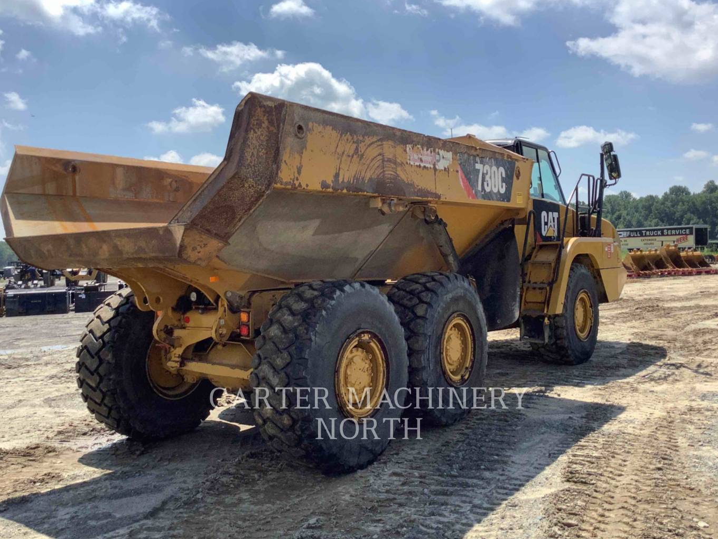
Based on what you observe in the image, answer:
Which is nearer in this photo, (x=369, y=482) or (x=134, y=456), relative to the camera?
(x=369, y=482)

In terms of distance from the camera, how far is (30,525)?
124 inches

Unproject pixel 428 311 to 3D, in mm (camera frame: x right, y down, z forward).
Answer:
(492, 296, 4330)

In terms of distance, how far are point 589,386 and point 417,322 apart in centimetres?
269

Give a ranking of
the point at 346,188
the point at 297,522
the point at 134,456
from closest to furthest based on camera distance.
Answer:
the point at 297,522 → the point at 346,188 → the point at 134,456

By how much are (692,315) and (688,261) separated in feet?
53.6

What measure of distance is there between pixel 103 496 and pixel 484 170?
364 cm

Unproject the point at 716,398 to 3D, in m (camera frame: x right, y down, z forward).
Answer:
(3.17, 1.14, 5.46)

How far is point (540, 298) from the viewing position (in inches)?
257

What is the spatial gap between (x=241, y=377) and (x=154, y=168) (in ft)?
6.42

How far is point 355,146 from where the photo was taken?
12.0 feet

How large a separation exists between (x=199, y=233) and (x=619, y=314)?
11.5 m

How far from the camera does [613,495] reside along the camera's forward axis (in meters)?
3.33

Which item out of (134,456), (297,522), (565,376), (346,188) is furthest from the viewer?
(565,376)

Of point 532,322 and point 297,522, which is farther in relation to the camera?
point 532,322

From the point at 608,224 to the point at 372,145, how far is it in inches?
216

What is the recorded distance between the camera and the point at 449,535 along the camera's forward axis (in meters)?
2.90

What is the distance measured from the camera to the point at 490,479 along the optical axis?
3.59 metres

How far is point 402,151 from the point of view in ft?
13.3

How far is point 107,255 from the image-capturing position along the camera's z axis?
334cm

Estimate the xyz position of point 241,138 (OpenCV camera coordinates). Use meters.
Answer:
(-0.59, -0.66, 3.08)

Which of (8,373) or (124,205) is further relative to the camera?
(8,373)

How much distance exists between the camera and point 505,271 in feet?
19.8
